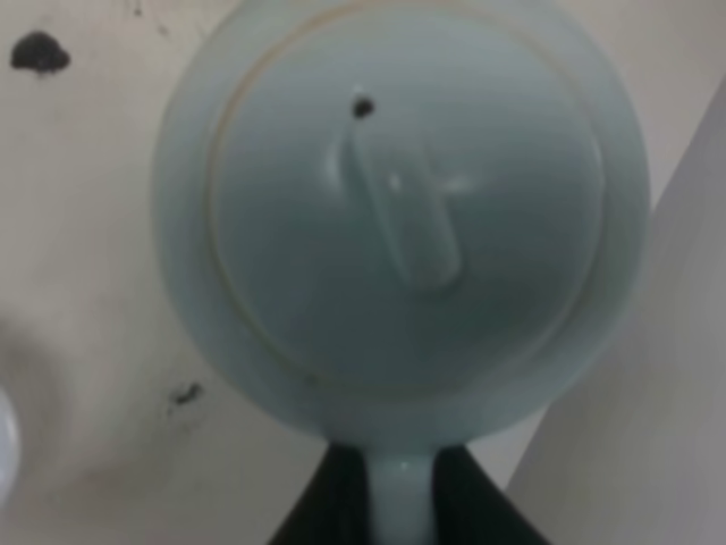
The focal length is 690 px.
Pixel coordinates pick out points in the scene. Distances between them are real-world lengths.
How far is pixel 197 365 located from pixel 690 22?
251 millimetres

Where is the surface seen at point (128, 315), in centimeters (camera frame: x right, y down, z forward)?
(-6.6, 1.1, 19.4)

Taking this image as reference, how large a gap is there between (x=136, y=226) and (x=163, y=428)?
66mm

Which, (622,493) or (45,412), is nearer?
(45,412)

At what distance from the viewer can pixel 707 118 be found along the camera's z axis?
1.103ft

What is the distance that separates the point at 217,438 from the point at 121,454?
0.101 feet

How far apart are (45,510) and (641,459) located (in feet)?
1.004

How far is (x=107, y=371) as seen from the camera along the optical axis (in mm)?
196

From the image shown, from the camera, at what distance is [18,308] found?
0.576ft

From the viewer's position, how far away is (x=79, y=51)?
0.163m

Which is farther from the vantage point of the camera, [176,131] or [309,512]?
[176,131]

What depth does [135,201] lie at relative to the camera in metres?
0.184

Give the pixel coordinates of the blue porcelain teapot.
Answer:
[403,217]

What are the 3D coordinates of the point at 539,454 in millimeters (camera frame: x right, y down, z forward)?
(91, 95, 367)

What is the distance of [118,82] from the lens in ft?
0.561

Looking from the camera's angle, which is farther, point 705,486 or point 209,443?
point 705,486

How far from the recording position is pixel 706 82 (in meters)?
0.324

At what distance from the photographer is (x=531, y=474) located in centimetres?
36.9
